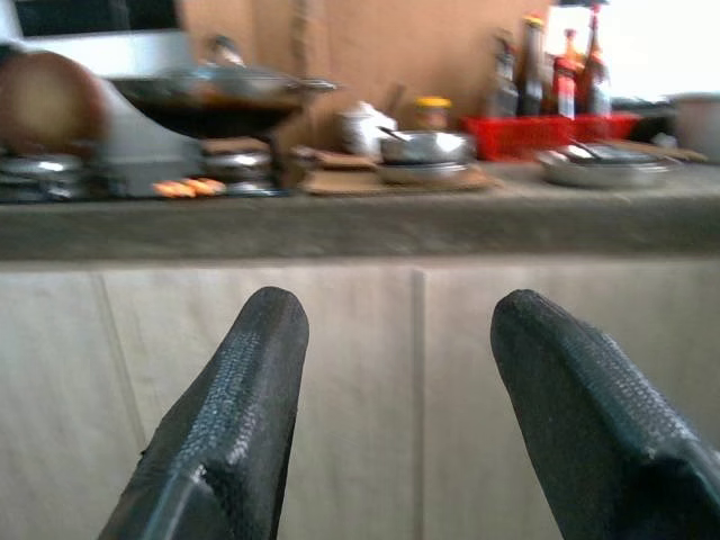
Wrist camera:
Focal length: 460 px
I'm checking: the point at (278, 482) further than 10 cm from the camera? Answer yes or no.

no

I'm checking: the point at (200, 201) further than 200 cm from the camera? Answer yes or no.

no

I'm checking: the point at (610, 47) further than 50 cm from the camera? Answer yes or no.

yes

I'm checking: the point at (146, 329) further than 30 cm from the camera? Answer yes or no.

yes

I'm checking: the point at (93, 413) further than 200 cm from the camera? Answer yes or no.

no

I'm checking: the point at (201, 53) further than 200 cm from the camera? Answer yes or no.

no

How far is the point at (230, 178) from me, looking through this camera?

~82.1 cm

